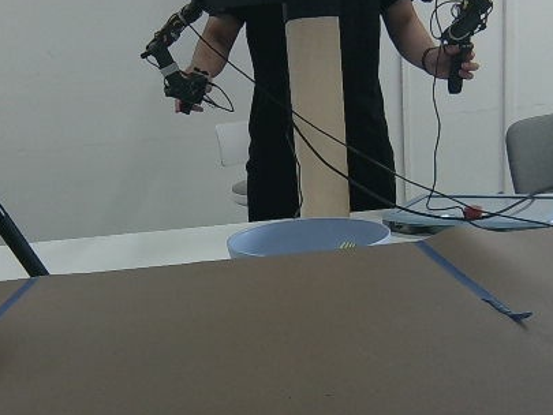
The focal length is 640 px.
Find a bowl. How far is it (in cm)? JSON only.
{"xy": [296, 235], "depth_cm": 84.5}
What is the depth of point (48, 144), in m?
2.399
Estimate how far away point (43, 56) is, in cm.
232.2
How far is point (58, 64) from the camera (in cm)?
233.5
